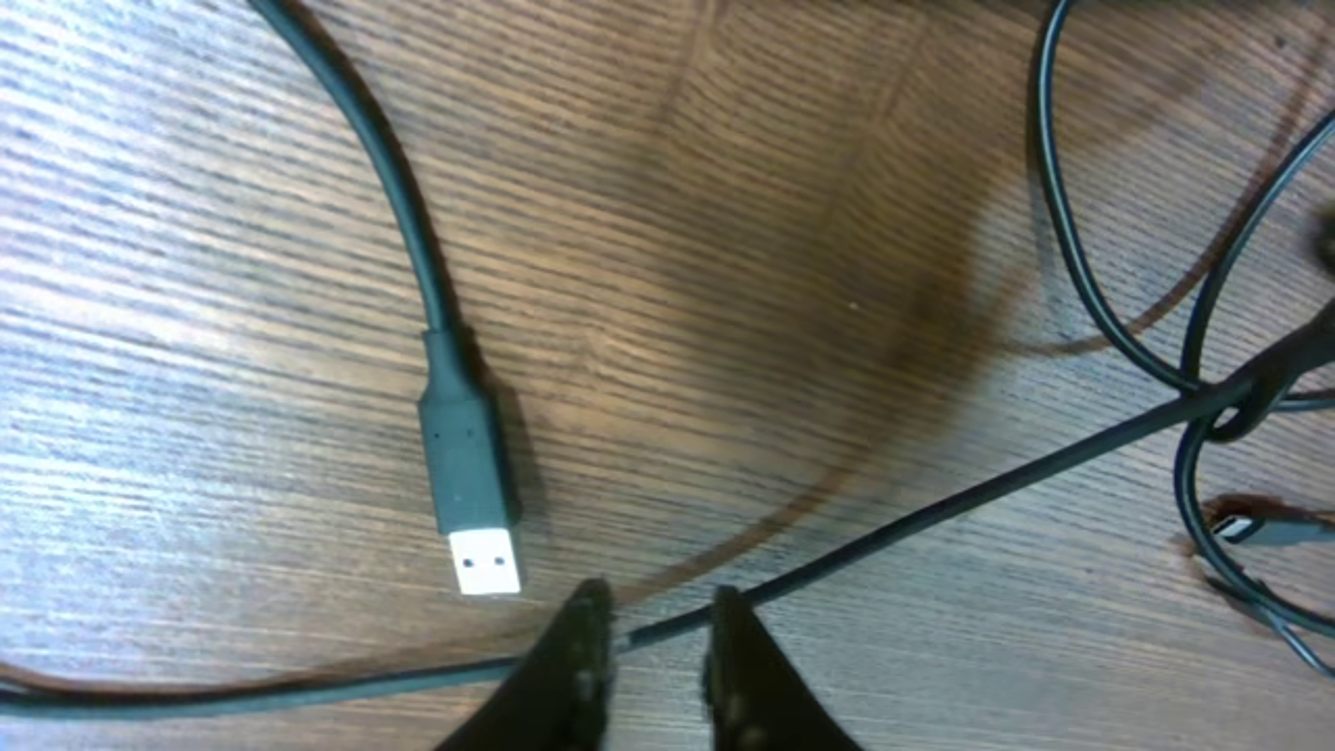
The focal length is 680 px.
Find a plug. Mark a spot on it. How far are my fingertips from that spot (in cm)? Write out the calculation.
Where the fingertips would meet: pixel (662, 617), depth ~ 9.5 cm
Plug: pixel (455, 409), depth ~ 11.7 cm
Ahead = object depth - fingertip depth = 11.7 - 9.5 = 2.2 cm
Right of the fingertips ~ -3.6 cm
Down from the fingertips ~ -2.8 cm
Total distance = sqrt(ahead**2 + right**2 + down**2) = sqrt(2.2**2 + (-3.6)**2 + (-2.8)**2) = 5.1 cm
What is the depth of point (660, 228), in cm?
12.2
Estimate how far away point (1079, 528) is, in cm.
17.7
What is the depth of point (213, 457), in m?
0.118
